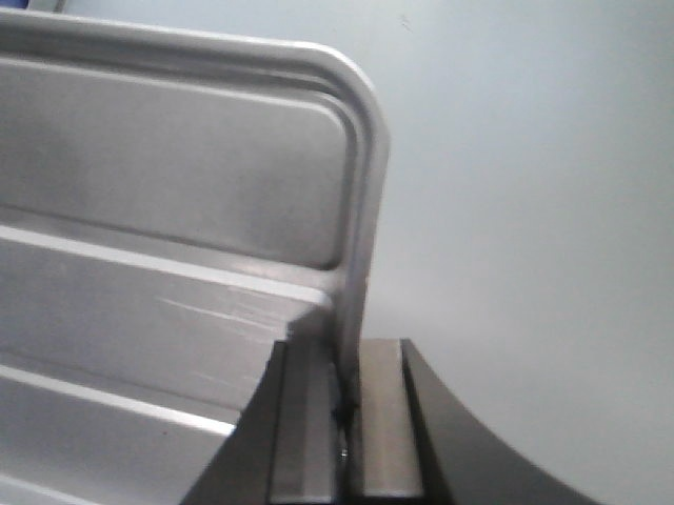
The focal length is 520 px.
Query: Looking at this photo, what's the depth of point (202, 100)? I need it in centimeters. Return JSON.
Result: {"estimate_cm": 11.5}
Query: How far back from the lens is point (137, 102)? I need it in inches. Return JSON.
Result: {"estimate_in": 4.7}
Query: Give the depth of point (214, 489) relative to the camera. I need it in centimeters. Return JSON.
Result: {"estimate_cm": 6.6}
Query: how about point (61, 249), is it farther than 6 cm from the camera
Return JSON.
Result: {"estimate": true}
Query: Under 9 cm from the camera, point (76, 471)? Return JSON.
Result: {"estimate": false}
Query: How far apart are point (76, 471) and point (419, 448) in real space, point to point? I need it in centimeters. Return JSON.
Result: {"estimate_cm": 11.8}
